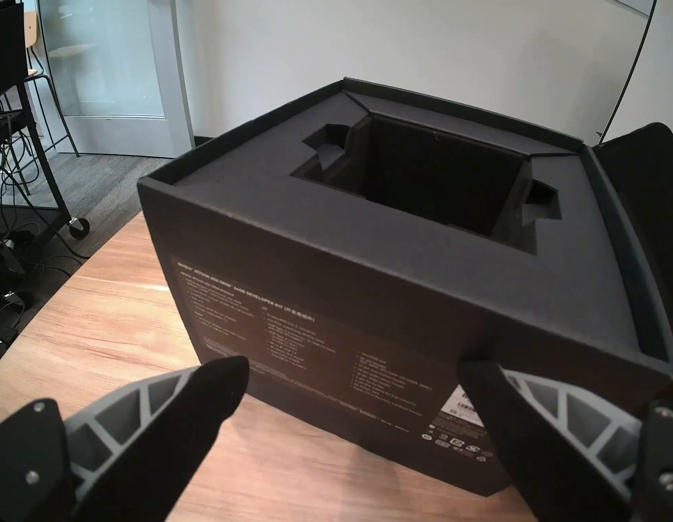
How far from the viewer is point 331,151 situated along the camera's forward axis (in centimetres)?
22.4

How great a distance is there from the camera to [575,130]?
5.478 feet

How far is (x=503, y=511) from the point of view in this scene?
0.576 ft

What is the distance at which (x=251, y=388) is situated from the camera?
213 millimetres

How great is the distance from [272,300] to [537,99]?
6.691 ft

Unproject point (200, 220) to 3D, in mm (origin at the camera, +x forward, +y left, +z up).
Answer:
(125, 51, 16)

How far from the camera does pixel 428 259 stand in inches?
4.64

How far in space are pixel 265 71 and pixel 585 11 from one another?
167.3 centimetres

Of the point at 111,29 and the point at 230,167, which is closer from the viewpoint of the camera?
the point at 230,167

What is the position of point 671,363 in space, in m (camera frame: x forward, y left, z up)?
(0.080, -0.102, -0.031)

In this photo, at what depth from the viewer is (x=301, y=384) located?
172 millimetres

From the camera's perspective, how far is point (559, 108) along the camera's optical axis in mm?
1619

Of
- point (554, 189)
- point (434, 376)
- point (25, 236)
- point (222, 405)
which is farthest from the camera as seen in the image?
point (25, 236)

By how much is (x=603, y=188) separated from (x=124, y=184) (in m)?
2.186

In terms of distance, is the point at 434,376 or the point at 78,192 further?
the point at 78,192

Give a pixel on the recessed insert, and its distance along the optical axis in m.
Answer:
[432,187], 0.257 m

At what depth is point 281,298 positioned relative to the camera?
0.132m

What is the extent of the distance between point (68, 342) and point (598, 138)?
2348 mm
